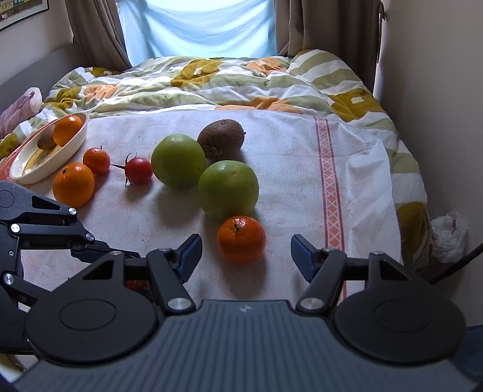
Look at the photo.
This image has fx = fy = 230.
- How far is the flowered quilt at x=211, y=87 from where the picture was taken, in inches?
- 32.0 in
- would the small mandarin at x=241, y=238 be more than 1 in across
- Yes
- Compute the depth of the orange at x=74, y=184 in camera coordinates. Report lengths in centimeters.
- 19.9 cm
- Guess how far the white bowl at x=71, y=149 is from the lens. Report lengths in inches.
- 11.1 in
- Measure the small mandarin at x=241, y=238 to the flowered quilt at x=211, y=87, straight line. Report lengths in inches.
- 31.0 in
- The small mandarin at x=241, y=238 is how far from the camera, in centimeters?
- 15.6 cm
